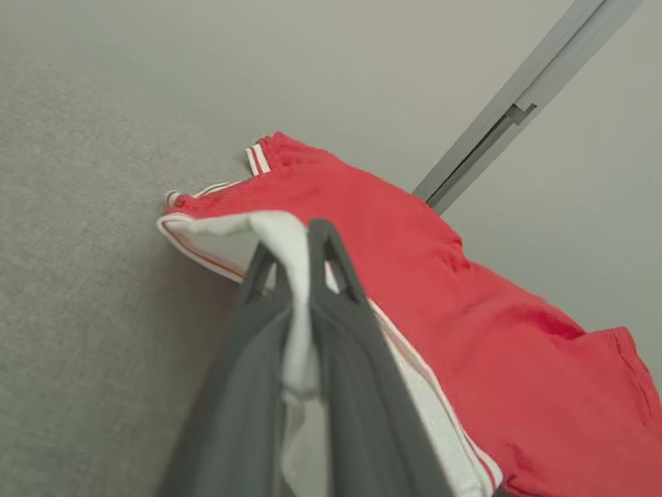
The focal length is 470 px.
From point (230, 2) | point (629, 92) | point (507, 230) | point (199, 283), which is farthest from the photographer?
point (507, 230)

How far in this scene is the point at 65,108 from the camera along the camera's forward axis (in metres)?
0.275

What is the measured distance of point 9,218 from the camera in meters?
0.193

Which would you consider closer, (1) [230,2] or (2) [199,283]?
(2) [199,283]

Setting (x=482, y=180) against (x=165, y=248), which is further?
(x=482, y=180)

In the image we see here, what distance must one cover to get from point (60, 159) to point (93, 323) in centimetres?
10.6

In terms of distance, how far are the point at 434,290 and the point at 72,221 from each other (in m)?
0.210

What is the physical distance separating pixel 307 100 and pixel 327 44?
3.15 inches

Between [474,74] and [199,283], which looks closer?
[199,283]

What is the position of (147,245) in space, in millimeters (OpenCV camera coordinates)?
(-92, -2, 228)

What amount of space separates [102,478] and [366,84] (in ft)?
1.848

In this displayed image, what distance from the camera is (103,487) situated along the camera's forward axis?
148mm

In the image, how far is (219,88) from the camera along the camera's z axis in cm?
62.1

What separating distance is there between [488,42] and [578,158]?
22.7 cm

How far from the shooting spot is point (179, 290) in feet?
0.723

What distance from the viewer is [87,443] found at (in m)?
0.154

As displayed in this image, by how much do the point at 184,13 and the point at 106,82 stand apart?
292mm

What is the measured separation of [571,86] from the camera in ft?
2.005

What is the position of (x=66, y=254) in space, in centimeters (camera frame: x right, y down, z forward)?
(-11.6, 0.3, 19.8)

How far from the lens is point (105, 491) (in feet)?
0.486

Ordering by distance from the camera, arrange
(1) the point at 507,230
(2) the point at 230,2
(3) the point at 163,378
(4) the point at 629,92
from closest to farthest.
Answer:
(3) the point at 163,378 < (2) the point at 230,2 < (4) the point at 629,92 < (1) the point at 507,230

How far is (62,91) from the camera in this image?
28.8cm

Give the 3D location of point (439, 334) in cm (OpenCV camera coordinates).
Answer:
(6.2, 4.9, 27.3)
